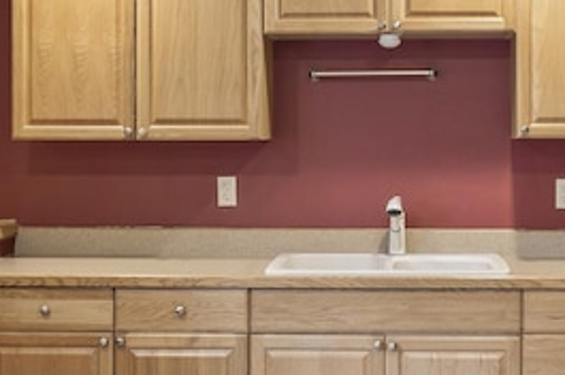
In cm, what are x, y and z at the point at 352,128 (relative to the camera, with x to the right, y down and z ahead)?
(27, -22, 395)

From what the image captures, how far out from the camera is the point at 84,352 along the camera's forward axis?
3545 mm

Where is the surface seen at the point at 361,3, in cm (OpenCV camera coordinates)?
(28, -64, 360)

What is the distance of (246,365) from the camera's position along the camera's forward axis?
3466 millimetres

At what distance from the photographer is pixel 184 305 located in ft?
11.5

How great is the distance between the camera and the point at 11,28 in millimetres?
3937

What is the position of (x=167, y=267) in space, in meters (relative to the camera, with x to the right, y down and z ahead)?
(-0.39, 0.27, 3.68)

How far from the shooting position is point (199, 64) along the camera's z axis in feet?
12.2

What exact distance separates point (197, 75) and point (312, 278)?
857 mm

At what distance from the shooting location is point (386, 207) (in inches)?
154

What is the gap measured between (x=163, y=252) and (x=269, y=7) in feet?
3.39

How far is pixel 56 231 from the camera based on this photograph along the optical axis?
407 cm

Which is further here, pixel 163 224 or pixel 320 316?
pixel 163 224

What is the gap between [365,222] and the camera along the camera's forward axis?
396 cm

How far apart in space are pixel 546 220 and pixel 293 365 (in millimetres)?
1138

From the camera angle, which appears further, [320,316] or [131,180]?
[131,180]

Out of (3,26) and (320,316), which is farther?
(3,26)

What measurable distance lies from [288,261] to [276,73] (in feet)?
2.34

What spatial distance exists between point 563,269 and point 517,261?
31cm

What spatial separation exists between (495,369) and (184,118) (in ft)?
4.56

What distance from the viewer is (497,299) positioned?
334 centimetres
